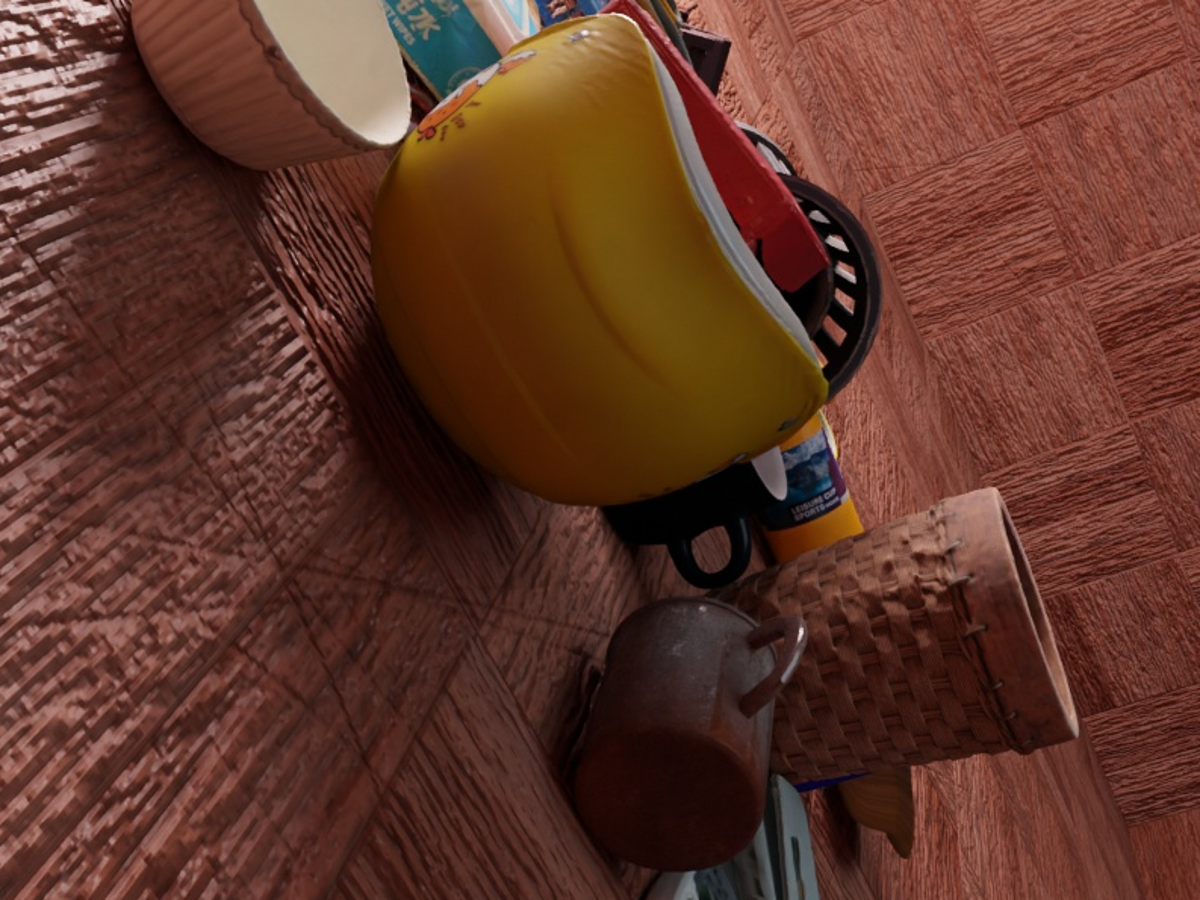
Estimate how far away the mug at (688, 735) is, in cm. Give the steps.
Edge pixels: (714, 599), (646, 869)
Actual size ≈ 13.3 cm
Size in the image = sqrt((714 - 646)^2 + (869 - 599)^2) = 278 px
Focal length ≈ 1390 px
Distance from the camera = focal length * actual size / size in the image = 1390 * 13.3 / 278 = 66.5 cm
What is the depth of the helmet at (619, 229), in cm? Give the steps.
Edge pixels: (464, 83), (678, 492)
Actual size ≈ 20.6 cm
Size in the image = sqrt((678 - 464)^2 + (492 - 83)^2) = 462 px
Distance from the camera = focal length * actual size / size in the image = 1390 * 20.6 / 462 = 62.0 cm
